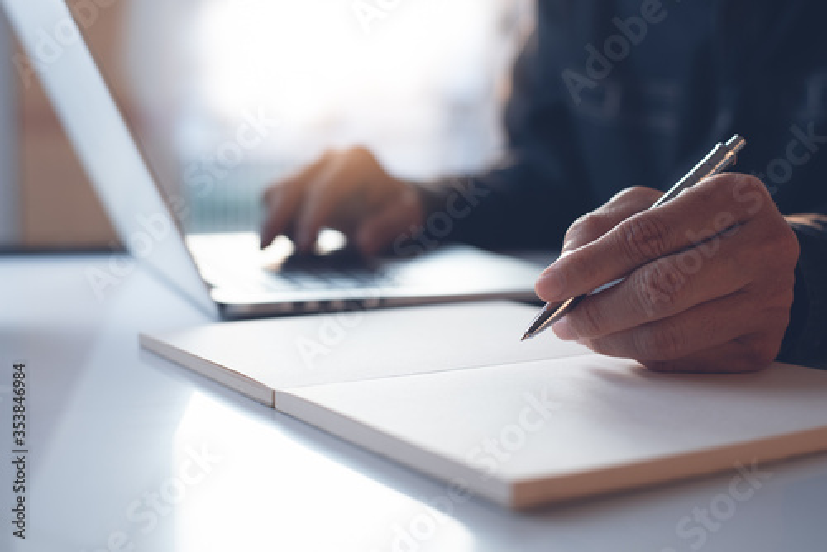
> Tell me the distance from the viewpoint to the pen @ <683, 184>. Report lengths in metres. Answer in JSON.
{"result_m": 0.505}
